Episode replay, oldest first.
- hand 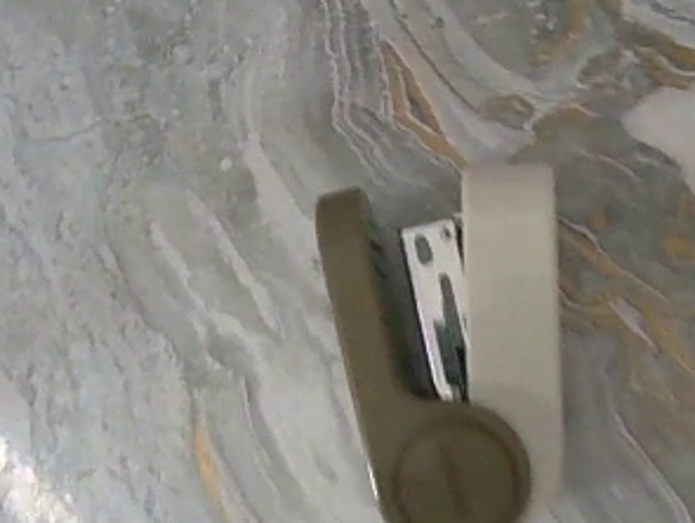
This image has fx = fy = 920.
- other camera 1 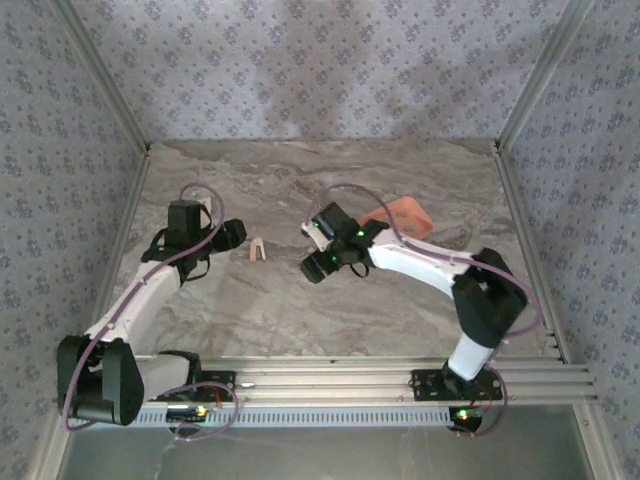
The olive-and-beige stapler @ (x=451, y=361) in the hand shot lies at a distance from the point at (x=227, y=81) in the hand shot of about 7.4 cm.
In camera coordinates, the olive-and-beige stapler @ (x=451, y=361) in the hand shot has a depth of 15.8 cm.
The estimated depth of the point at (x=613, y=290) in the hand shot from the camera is 17.1 cm.
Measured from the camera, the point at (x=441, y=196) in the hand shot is 17.9 cm away.
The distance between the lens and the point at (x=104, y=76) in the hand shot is 19.5 cm.
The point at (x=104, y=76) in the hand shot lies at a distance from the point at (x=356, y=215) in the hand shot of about 6.9 cm.
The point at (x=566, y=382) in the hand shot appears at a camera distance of 17.1 cm.
